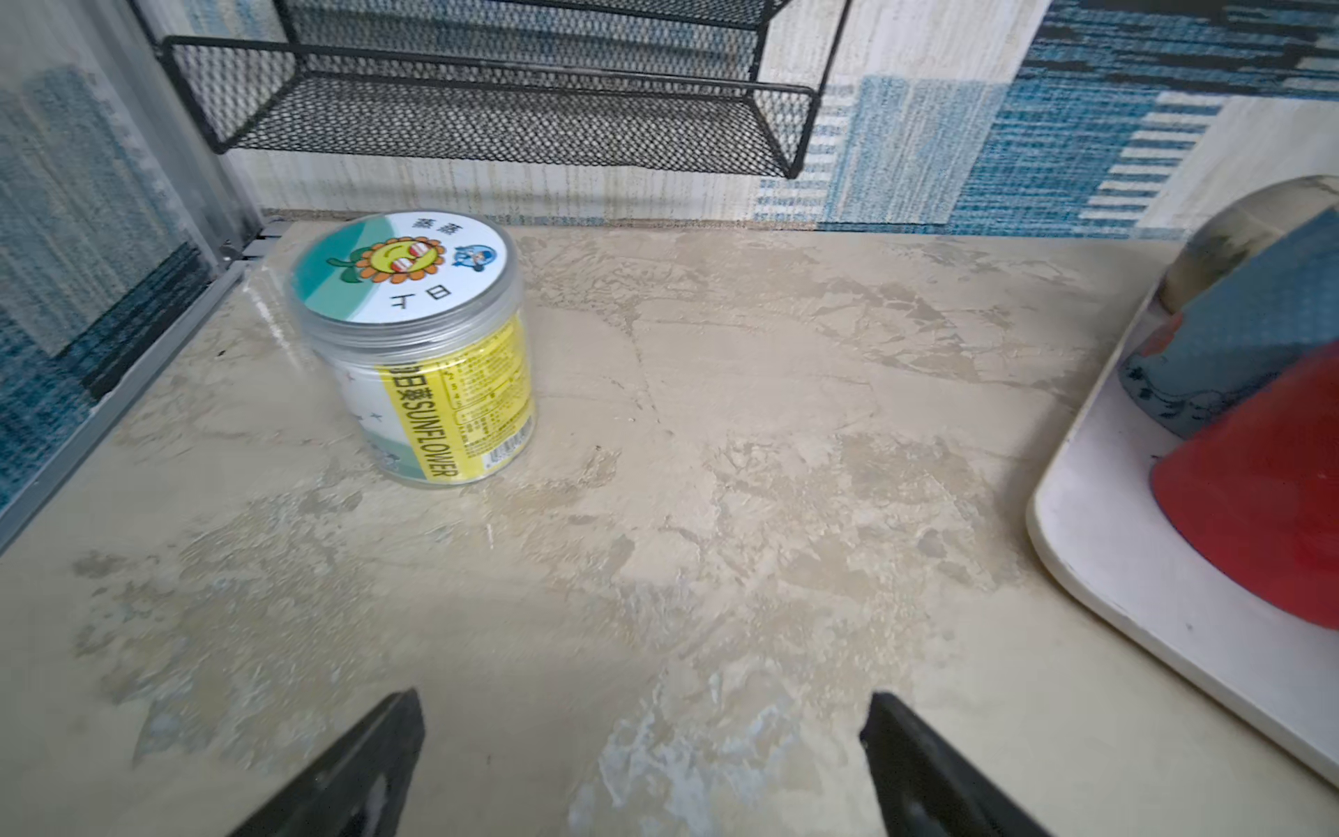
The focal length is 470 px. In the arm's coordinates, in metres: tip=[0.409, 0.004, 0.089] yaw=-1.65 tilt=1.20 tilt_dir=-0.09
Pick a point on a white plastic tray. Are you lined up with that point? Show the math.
White plastic tray: at (1188, 597)
Going straight down, the gripper lands at: (625, 744)
Error right in the image ≈ 0.239 m
Error up in the image ≈ 0.049 m
Image right, in the arm's axes = (cos(yaw), sin(yaw)) = (cos(-1.65), sin(-1.65)) = (-0.079, -0.997)
Image up, in the arm's axes = (-sin(yaw), cos(yaw)) = (0.997, -0.079)
Move = error right * image right + error up * image up = 0.239 * (-0.079, -0.997) + 0.049 * (0.997, -0.079) = (0.030, -0.242) m
Target = tip + move = (0.409, 0.004) + (0.030, -0.242) = (0.439, -0.238) m
Length of the move = sqrt(0.030^2 + (-0.242)^2) = 0.244 m
Lined up (within 0.02 m)? 0.244 >= 0.02, so no
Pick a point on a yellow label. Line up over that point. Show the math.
Yellow label: at (462, 399)
Going straight down, the gripper lands at: (625, 744)
Error right in the image ≈ -0.067 m
Error up in the image ≈ 0.099 m
Image right, in the arm's axes = (cos(yaw), sin(yaw)) = (cos(-1.65), sin(-1.65)) = (-0.079, -0.997)
Image up, in the arm's axes = (-sin(yaw), cos(yaw)) = (0.997, -0.079)
Move = error right * image right + error up * image up = -0.067 * (-0.079, -0.997) + 0.099 * (0.997, -0.079) = (0.104, 0.059) m
Target = tip + move = (0.409, 0.004) + (0.104, 0.059) = (0.513, 0.063) m
Length of the move = sqrt(0.104^2 + 0.059^2) = 0.120 m
Lined up already (within 0.02 m)? 0.120 >= 0.02, so no
